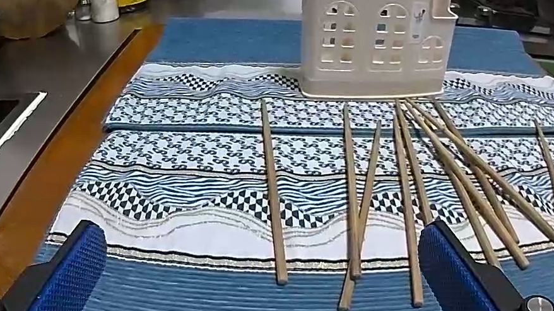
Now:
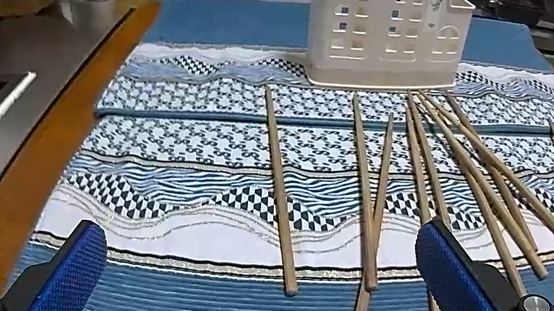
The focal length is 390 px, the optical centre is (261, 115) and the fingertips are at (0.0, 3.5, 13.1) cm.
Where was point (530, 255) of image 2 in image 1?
[512, 247]
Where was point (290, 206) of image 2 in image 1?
[282, 206]
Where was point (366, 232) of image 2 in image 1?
[352, 228]
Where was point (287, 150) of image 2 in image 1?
[280, 157]
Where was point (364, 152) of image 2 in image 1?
[352, 157]
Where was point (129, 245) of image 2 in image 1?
[136, 243]
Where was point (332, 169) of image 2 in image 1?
[322, 172]
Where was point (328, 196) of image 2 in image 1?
[318, 197]
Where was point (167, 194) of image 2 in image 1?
[170, 197]
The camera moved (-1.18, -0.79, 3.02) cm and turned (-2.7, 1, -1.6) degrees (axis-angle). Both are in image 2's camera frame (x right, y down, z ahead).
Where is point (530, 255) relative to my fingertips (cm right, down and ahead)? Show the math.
In image 1: (512, 247)
Lens distortion: too large to triangulate
Depth by eye ~ 23.5 cm
Right of the camera ~ 20.9 cm
Down from the camera ~ 11.0 cm
Offset = (right, down, depth) - fingertips = (20.9, 11.0, 23.5) - (0.0, 3.5, 13.1) = (20.9, 7.5, 10.4) cm
Would the fingertips close on that exact spot? no
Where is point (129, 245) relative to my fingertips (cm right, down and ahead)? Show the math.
In image 1: (136, 243)
Lens distortion: noticeable, but triangulation still works here
Corrected for the turn = (136, 243) rotated by (2.7, -1, 1.6) degrees = (127, 220)
Parallax in y = 220 - 245 = -25 px
Pixels from centre = 220 - 115 = 105 px
Depth = (focal length * move down - pixels from centre * move ahead) / parallax = (390 * (-0.79) - 105 * 3.02) / (-25) = (-308.1 - 317.1) / (-25) = -625.2 / (-25) = 25.0 cm
Right of the camera ~ -9.2 cm
Down from the camera ~ 9.1 cm
Offset = (right, down, depth) - fingertips = (-9.2, 9.1, 25.0) - (0.0, 3.5, 13.1) = (-9.2, 5.6, 11.9) cm
Would the fingertips close on that exact spot? no
